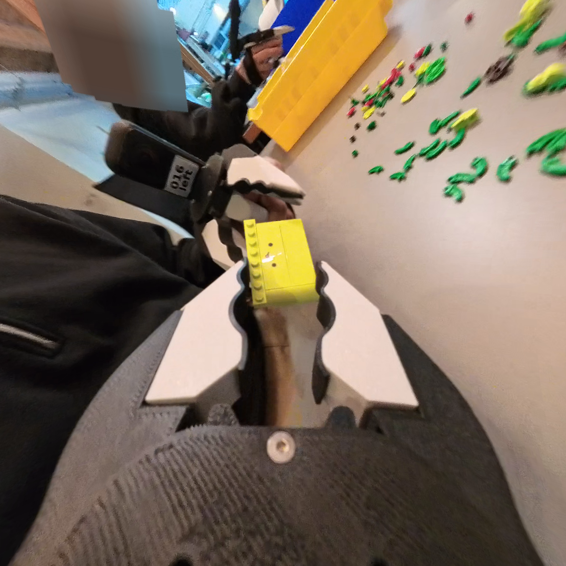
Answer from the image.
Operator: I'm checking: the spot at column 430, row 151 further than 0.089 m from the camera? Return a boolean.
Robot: True
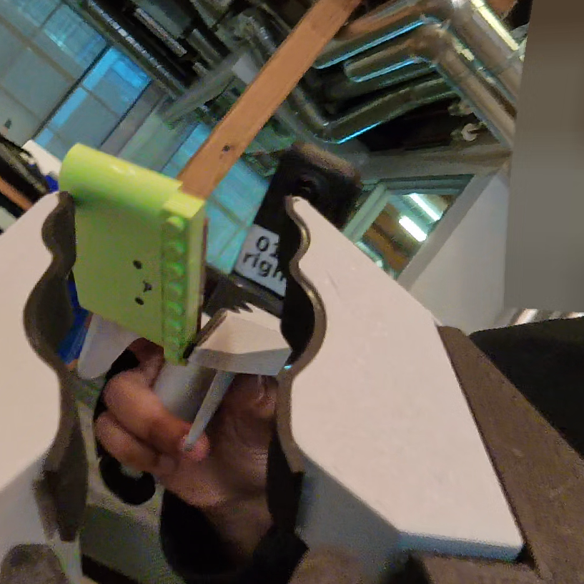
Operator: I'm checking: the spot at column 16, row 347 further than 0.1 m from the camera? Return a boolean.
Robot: False
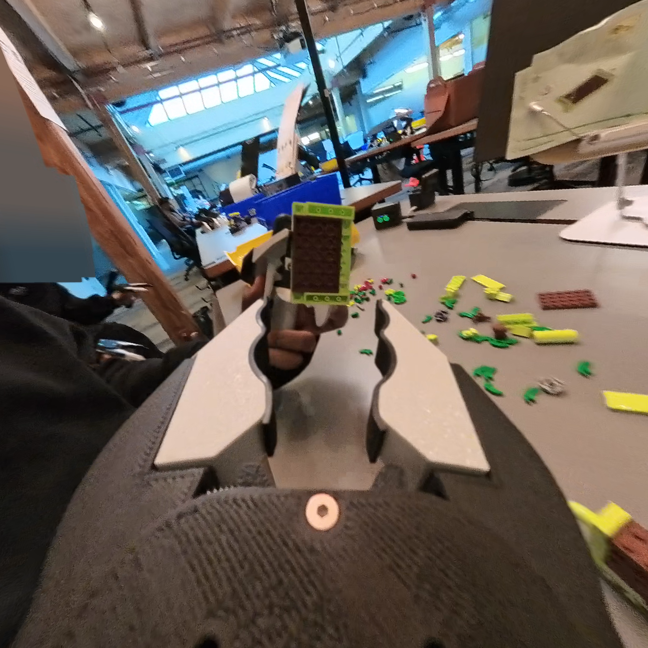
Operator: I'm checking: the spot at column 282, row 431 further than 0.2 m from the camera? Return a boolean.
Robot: True
